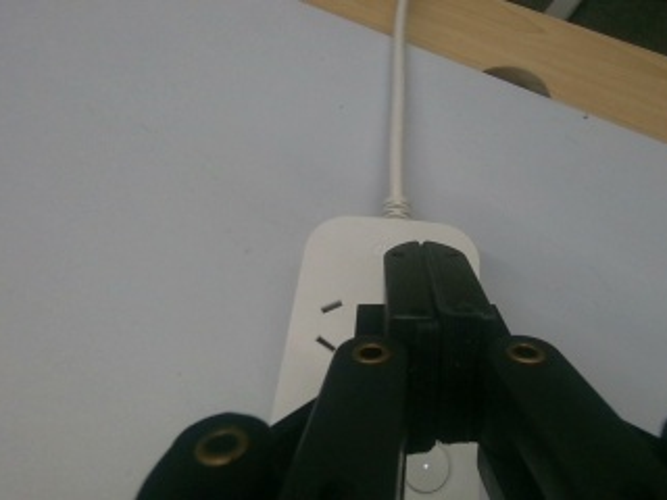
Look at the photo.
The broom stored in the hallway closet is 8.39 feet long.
Which of the two, point (436, 303) or the power strip at (342, 282), is further from the camera?
the power strip at (342, 282)
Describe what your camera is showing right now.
My black gripper is closed above a white power strip with a white cord, which lies on a pale surface with a wooden strip along its far edge.
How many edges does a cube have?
A cube has 12 edges.
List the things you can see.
Power strip, cord, black gripper, pale surface, wood
the depth at point (628, 305)?
0.184 m
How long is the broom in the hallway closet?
The broom is 8.39 feet long.
From the camera, how far is point (161, 288)?
0.206 m
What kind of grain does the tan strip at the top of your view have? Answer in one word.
Wood
